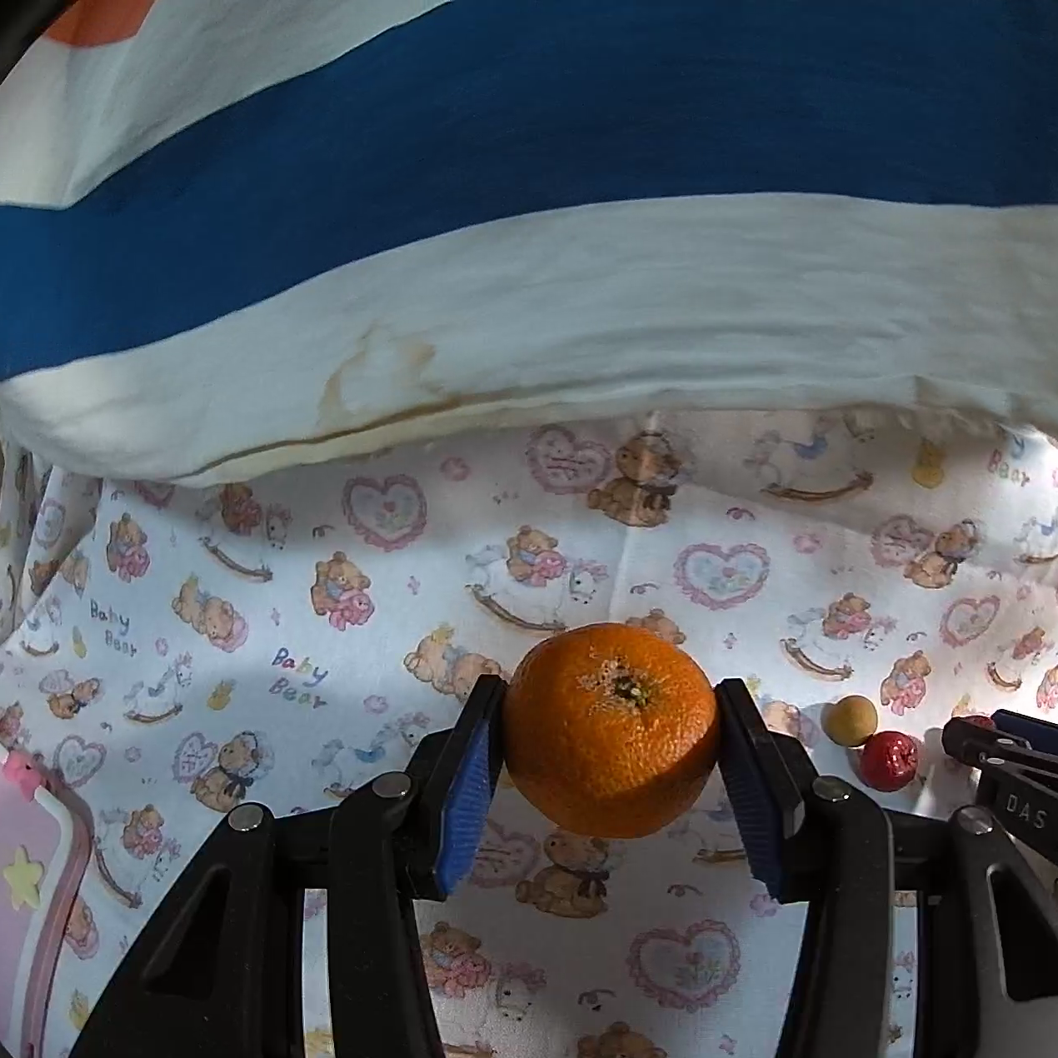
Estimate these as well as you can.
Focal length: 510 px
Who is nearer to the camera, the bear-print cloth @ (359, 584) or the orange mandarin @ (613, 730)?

Going with the orange mandarin.

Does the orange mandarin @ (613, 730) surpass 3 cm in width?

yes

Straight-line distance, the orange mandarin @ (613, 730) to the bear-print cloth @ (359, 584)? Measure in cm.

Close to 15 cm.

